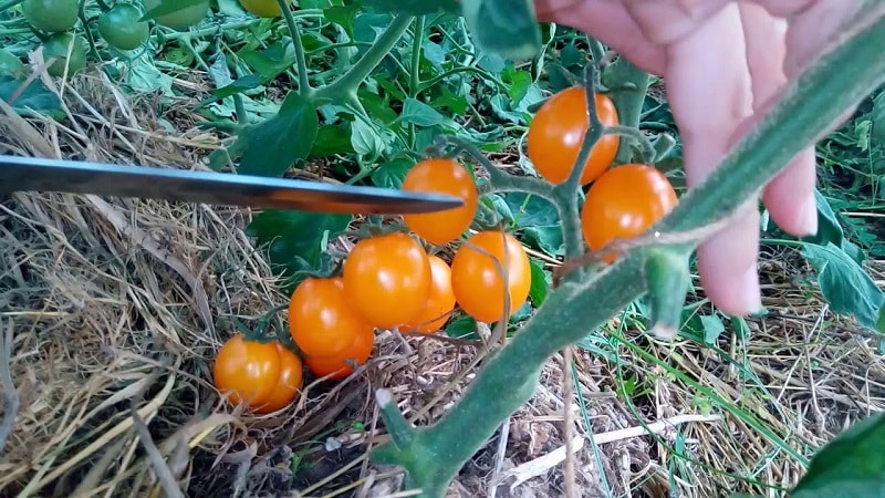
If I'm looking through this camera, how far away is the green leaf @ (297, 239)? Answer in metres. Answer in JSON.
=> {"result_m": 0.422}
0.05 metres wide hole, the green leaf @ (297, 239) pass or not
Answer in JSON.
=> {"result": true}
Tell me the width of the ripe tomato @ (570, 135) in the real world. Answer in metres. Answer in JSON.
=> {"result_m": 0.028}
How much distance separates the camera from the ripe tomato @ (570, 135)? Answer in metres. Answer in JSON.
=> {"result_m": 0.343}
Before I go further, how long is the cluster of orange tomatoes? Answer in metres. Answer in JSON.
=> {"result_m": 0.158}
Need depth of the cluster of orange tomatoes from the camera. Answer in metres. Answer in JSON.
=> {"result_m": 0.389}
